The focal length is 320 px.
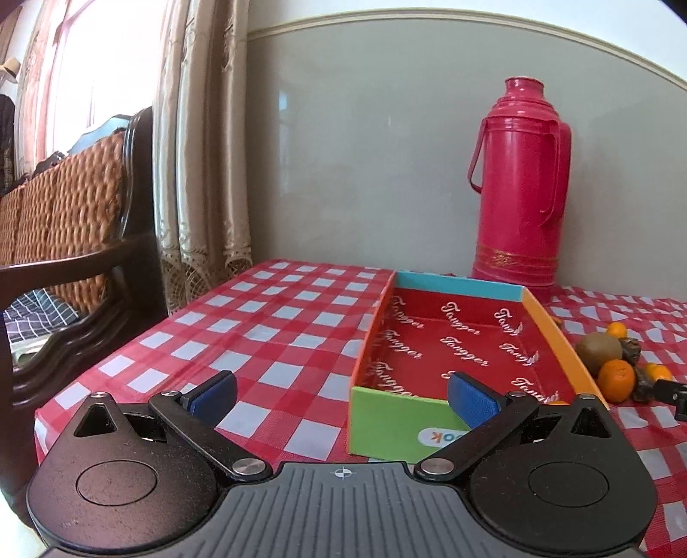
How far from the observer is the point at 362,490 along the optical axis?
0.054m

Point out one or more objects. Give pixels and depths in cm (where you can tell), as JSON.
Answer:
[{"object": "shallow cardboard box", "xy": [387, 414], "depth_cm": 17.2}, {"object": "orange", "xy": [616, 380]}, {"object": "woven cushion", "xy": [73, 223], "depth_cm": 64.7}, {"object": "kiwi", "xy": [599, 350], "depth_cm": 24.0}]

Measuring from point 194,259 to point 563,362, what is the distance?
0.617 meters

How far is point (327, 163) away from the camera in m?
0.613

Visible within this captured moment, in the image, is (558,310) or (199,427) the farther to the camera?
(558,310)

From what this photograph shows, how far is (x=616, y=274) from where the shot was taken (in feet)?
1.631

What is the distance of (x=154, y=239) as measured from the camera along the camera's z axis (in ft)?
2.101

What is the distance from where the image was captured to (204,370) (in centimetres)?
27.9

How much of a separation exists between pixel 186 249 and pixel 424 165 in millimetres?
489

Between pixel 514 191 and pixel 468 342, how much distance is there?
24.0cm

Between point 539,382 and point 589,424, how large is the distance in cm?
22.0

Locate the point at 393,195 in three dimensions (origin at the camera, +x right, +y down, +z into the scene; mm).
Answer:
(96, -195, 597)

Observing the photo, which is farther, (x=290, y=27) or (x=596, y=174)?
(x=290, y=27)

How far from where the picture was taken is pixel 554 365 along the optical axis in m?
0.232

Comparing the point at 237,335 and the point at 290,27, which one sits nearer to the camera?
the point at 237,335

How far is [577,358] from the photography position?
0.193 meters

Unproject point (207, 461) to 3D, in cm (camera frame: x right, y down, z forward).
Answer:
(-3.2, 3.9, 6.3)

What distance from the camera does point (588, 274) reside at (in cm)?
52.1
